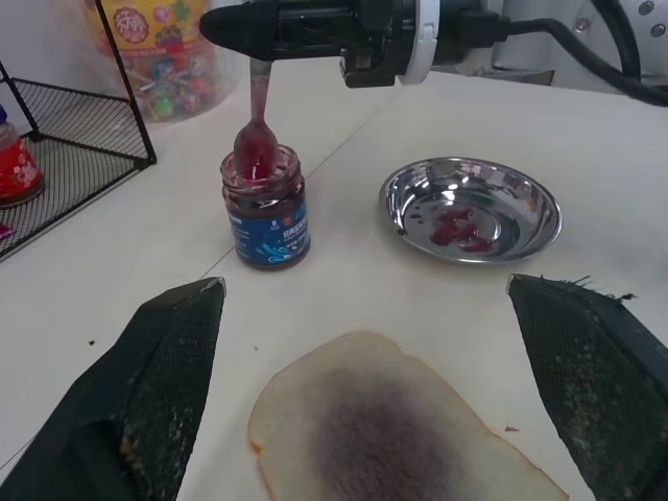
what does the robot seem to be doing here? spreading jam on bread
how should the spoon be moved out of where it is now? lift it straight up, slowly, so it doesn't tip the jar or drip
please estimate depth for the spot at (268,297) 29.2 cm
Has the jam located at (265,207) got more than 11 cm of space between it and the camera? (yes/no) yes
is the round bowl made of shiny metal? yes, it's shiny metal
